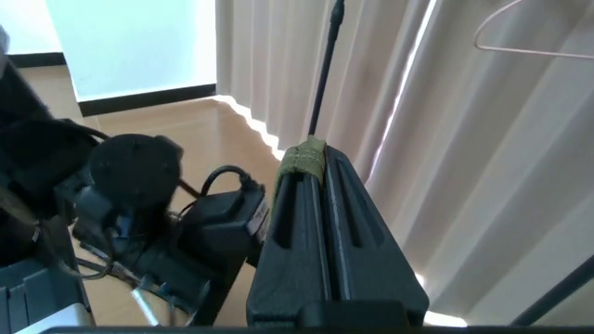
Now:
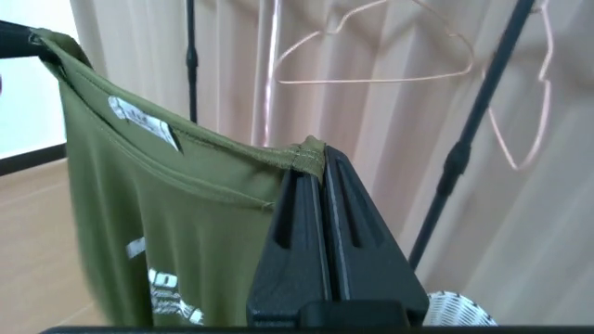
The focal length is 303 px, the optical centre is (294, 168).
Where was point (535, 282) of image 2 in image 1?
out of view
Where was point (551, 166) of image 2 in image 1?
out of view
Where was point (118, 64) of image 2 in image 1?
[256, 15]
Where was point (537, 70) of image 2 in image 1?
out of view
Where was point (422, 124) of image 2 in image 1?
out of view
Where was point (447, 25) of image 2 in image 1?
out of view
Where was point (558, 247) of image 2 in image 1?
out of view
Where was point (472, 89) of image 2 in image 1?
out of view
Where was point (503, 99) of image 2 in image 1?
out of view
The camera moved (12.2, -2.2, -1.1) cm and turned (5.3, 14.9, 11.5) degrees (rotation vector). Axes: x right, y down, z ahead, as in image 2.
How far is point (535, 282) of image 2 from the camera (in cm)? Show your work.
Match in image 1: out of view, so can't triangulate
Estimated depth ≈ 68.0 cm
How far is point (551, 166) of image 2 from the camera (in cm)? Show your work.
Match in image 1: out of view, so can't triangulate
Estimated depth ≈ 57.8 cm
